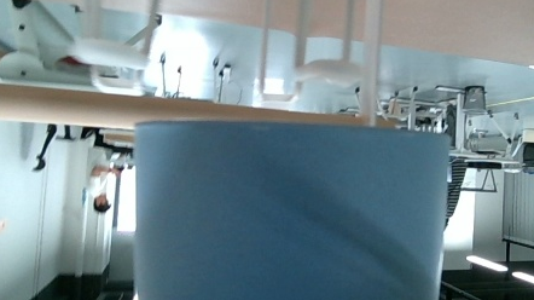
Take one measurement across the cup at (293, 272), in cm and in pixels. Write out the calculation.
Physical span ≈ 6.7 cm
Endpoints: (135, 272), (439, 272)
Apparent span = 439 - 135 = 304 px
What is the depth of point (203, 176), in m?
0.09
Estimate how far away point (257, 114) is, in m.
0.21
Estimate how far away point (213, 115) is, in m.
0.19
